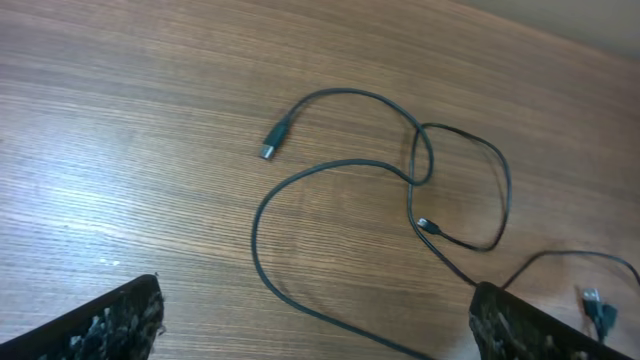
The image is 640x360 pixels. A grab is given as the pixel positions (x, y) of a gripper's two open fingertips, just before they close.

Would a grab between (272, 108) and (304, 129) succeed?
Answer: Yes

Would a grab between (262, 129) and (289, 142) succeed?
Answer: Yes

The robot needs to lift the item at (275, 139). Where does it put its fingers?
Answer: [[265, 120], [296, 136]]

